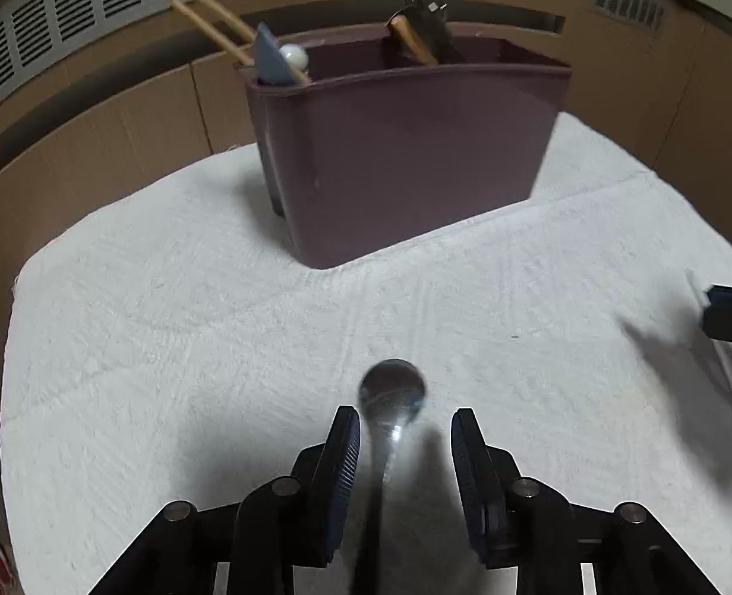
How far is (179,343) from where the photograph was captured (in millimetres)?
174

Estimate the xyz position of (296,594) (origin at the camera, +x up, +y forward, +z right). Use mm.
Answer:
(-111, 103, -30)

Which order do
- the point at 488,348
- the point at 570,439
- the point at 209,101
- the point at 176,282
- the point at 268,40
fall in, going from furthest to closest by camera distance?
1. the point at 209,101
2. the point at 176,282
3. the point at 488,348
4. the point at 570,439
5. the point at 268,40

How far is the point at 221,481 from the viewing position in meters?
0.132

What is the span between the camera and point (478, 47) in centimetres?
20.6

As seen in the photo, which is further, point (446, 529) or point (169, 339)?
point (169, 339)

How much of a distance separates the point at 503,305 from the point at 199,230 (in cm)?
19.8

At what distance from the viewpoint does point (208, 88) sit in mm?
248

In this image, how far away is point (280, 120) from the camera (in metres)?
0.132

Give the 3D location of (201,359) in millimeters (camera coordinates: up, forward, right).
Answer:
(-29, 168, -83)

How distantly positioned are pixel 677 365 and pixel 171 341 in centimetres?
28.6

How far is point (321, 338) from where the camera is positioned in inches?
6.87

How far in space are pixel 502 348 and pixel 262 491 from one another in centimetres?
13.2

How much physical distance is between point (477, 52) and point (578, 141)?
17.3cm

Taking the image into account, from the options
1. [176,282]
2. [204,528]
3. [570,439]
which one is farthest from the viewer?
[176,282]

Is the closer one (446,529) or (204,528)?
(204,528)

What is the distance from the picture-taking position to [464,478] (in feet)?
0.283

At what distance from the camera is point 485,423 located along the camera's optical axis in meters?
0.145

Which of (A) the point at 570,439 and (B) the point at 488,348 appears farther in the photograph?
(B) the point at 488,348

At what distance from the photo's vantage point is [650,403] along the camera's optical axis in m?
0.142

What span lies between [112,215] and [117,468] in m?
0.213

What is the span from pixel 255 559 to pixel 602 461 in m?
0.150

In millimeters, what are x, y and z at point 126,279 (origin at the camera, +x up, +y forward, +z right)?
(14, 205, -159)
